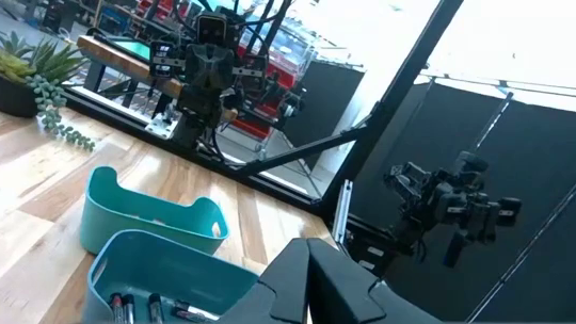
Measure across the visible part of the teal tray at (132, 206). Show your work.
Physical span ≈ 15.4 cm
Opposite edges: (83, 209), (220, 211)
Span in the image = √((220 − 83)² + (211 − 209)²) = 137 px
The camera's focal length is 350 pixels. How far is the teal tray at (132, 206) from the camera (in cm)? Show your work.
Distance from the camera = focal length × physical span / span in the image = 350 × 15.4 / 137 = 39.3 cm
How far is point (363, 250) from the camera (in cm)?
88.3
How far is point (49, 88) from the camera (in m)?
0.527
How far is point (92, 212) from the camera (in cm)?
32.9
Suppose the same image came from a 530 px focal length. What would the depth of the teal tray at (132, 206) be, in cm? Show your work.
Distance from the camera = focal length × physical span / span in the image = 530 × 15.4 / 137 = 59.6 cm
